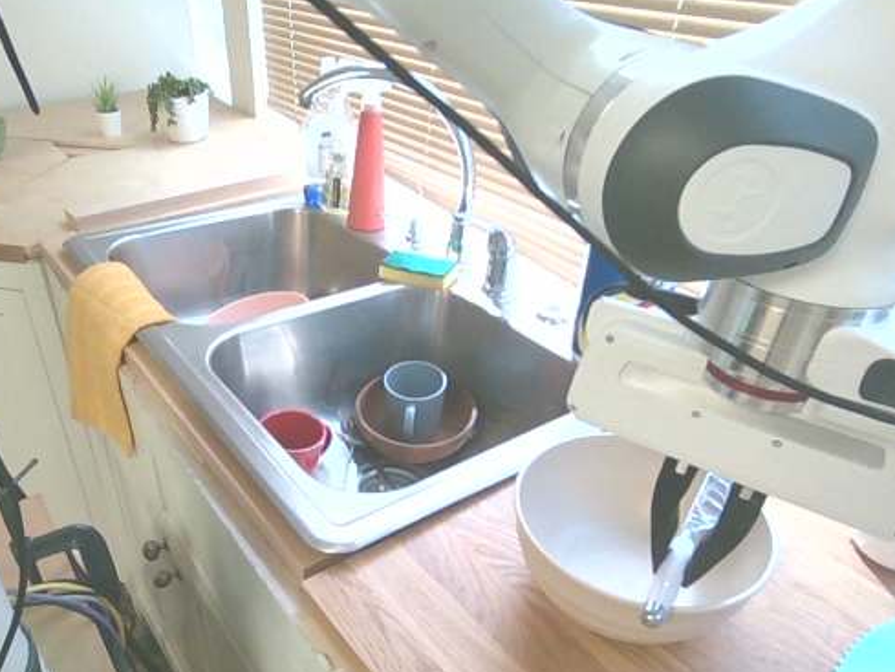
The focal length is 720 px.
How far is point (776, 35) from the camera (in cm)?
29.0
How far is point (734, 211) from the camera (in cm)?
29.2
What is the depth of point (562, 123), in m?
0.342
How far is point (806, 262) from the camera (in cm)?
31.5
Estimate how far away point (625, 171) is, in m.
0.293
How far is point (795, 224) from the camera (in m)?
0.295
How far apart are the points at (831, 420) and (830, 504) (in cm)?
5.3
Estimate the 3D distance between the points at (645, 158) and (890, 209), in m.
0.115
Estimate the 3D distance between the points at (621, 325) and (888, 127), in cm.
15.8
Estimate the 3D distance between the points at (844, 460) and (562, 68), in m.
0.249
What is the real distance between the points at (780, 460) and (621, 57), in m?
0.229
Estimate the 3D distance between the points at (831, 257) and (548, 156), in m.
0.136
